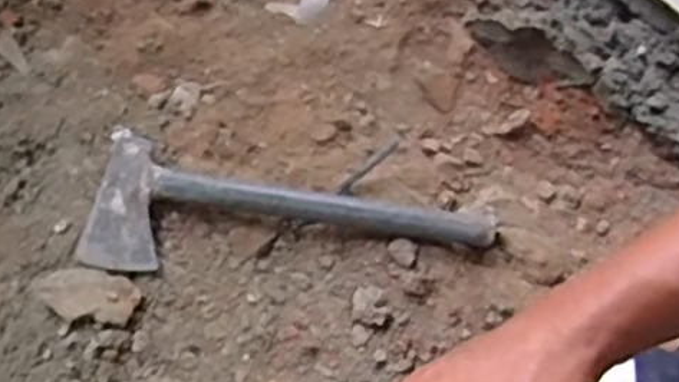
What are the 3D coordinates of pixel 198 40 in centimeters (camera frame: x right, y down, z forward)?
(-11.1, -11.8, 67.0)

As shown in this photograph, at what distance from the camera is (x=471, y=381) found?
0.37 m

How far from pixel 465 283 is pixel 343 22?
0.757 ft

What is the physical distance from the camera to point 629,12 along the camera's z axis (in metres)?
0.71

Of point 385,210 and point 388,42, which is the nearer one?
point 385,210

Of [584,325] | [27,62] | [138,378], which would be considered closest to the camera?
[584,325]

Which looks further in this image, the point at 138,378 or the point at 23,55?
the point at 23,55

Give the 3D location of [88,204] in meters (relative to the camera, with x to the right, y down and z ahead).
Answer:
(-0.180, 0.010, 0.601)

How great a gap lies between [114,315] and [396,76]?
0.29 meters

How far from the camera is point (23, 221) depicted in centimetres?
59.2

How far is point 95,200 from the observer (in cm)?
59.9

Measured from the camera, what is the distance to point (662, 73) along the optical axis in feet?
2.28

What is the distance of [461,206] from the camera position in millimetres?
655

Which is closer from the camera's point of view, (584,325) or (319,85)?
(584,325)

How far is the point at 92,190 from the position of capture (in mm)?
606

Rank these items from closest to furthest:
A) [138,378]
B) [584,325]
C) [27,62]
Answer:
[584,325] → [138,378] → [27,62]

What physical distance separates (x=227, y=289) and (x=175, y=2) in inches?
9.42

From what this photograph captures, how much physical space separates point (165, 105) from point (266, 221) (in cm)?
12.0

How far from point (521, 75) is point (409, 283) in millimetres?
204

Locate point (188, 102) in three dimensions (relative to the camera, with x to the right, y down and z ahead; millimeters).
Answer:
(-116, -68, 652)

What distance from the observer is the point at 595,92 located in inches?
27.27

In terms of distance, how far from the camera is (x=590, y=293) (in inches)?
14.57

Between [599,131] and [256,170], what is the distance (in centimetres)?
27.0
